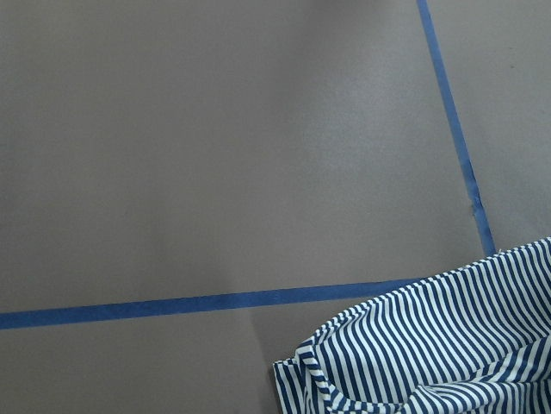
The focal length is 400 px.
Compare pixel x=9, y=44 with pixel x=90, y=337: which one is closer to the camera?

pixel x=90, y=337

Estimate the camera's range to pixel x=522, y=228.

around 315mm

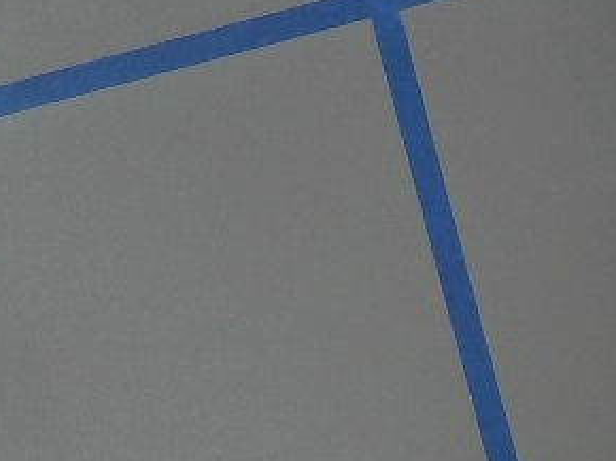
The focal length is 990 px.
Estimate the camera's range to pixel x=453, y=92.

around 333mm

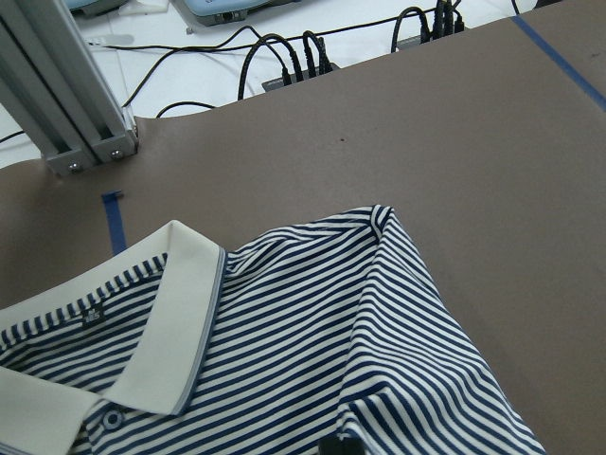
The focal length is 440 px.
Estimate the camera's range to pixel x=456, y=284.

around 288mm

